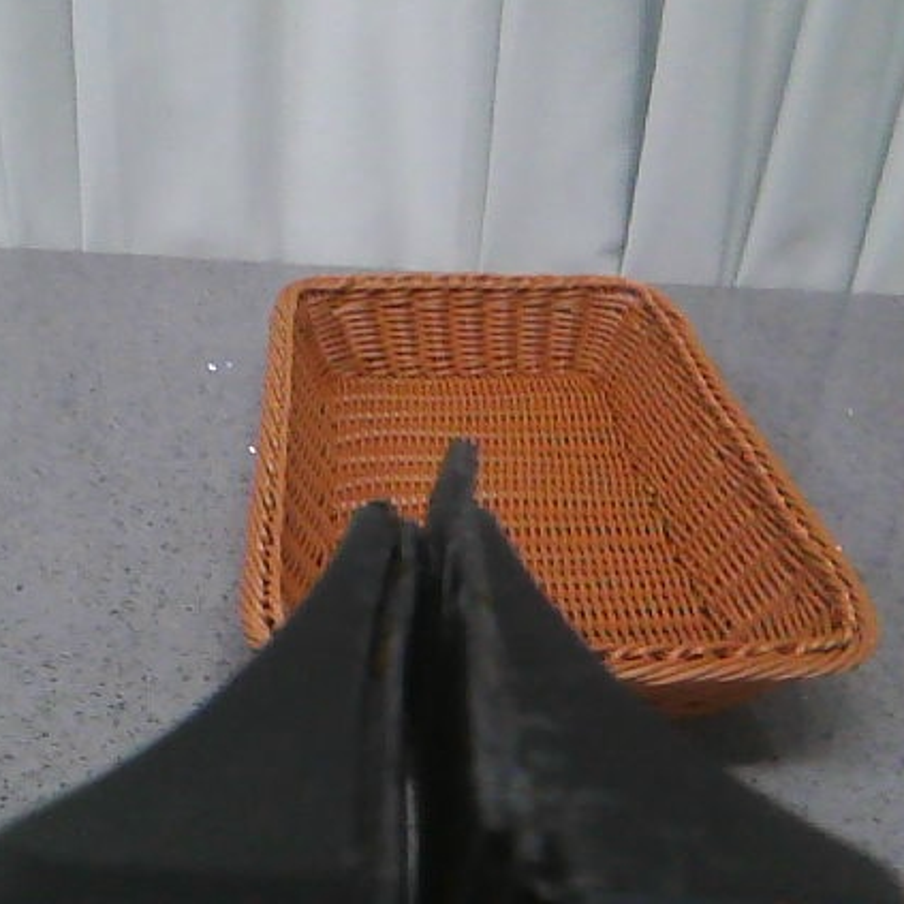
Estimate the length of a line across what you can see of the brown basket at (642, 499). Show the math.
Physical span ≈ 24.8 cm
Edges: (259, 452), (811, 514)
Span in the image = √((811 − 259)² + (514 − 452)²) = 555 px
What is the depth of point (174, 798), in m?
0.06
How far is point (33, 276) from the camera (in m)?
0.79
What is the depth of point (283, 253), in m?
0.84
